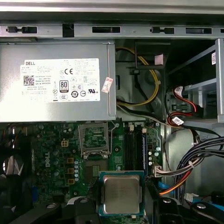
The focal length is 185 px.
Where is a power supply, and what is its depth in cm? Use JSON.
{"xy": [51, 81], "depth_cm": 18.2}
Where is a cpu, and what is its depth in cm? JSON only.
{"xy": [121, 193], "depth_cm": 15.2}
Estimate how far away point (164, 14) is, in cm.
16.9
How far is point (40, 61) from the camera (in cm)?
18.1
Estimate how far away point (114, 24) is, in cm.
17.6
